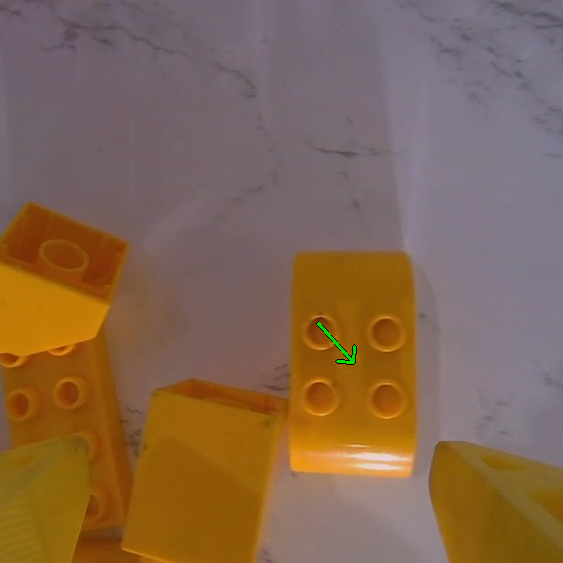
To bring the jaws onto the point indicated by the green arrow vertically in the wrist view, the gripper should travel 6 millimeters up.
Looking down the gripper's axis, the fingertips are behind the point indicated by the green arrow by 28 millimeters.
